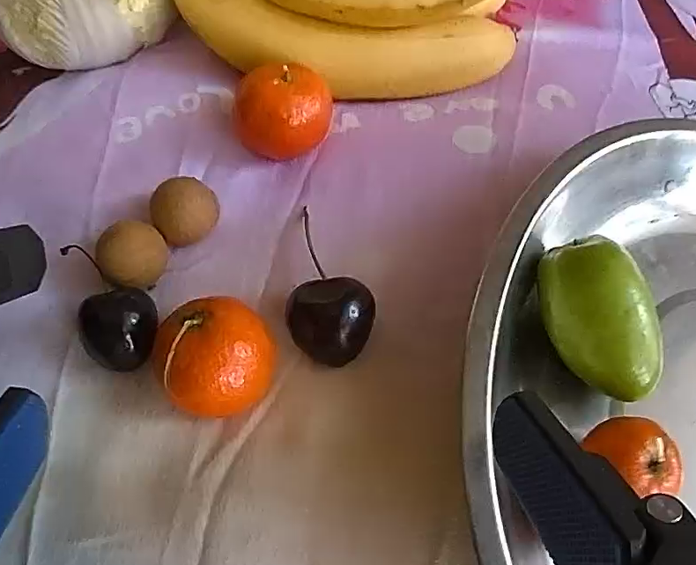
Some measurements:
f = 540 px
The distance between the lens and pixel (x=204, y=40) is 224mm.
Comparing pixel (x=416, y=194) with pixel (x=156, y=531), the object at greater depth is pixel (x=416, y=194).
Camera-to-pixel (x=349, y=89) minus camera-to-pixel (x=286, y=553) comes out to 87mm.
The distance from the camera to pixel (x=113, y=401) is 162mm.
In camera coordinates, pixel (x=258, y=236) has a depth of 197mm.
